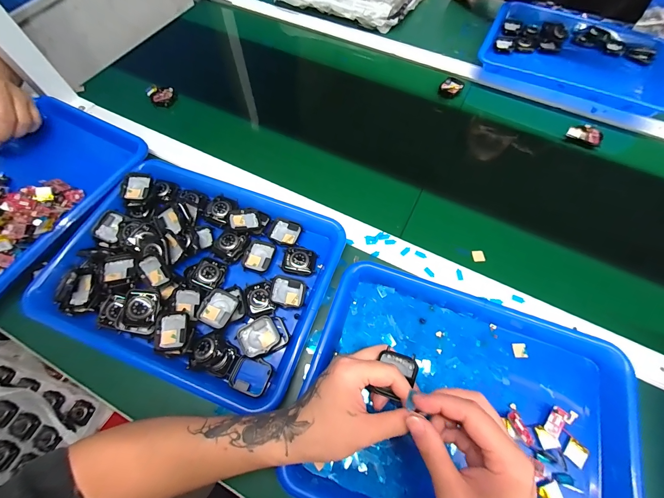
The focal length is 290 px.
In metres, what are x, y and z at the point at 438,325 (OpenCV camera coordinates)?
(0.131, 0.093, 0.357)

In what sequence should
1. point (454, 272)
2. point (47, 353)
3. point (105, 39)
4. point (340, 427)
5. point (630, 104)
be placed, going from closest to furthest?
point (340, 427) → point (454, 272) → point (47, 353) → point (630, 104) → point (105, 39)

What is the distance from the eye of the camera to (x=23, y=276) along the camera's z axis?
0.370m

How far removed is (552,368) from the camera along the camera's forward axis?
337 millimetres

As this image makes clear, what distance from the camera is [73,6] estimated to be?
871 millimetres

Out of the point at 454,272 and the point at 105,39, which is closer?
the point at 454,272

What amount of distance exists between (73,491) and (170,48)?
807mm

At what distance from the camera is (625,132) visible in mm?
522

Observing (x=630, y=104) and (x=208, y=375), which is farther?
(x=630, y=104)

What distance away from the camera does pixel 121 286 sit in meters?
0.358

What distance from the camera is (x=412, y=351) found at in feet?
1.130

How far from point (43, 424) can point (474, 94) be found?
1.024 m

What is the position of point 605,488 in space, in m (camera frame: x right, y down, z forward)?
(0.271, 0.237, 0.288)

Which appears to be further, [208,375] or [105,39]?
[105,39]

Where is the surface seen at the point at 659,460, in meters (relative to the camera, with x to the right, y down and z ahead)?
(0.352, 0.227, 0.313)

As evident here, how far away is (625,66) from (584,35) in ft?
0.327

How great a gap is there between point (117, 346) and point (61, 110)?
40.8 centimetres

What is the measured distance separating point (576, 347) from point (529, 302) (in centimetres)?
6.6

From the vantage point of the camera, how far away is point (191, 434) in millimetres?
259

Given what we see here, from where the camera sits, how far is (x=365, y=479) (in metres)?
0.293

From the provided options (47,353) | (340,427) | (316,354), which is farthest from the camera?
(47,353)

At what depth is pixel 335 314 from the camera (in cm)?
34.3

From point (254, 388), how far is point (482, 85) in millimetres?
655
